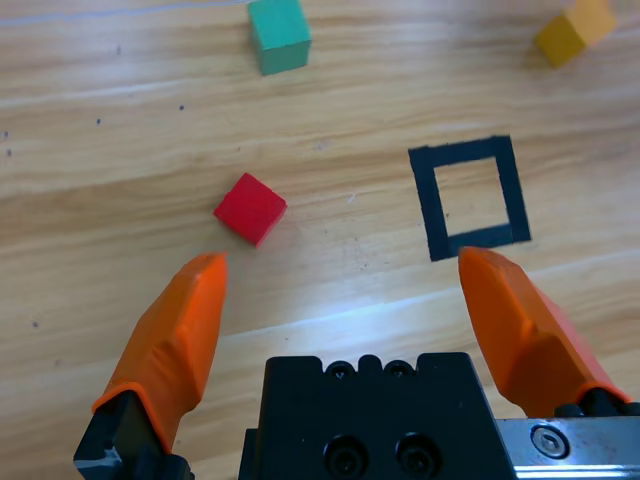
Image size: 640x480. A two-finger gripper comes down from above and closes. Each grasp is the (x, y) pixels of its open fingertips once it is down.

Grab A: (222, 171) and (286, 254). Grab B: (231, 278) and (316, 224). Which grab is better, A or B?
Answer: A

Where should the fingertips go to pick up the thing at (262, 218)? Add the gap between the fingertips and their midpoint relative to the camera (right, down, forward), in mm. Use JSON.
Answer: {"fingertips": [[221, 191], [284, 238]], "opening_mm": 64, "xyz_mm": [-54, -23, 319]}

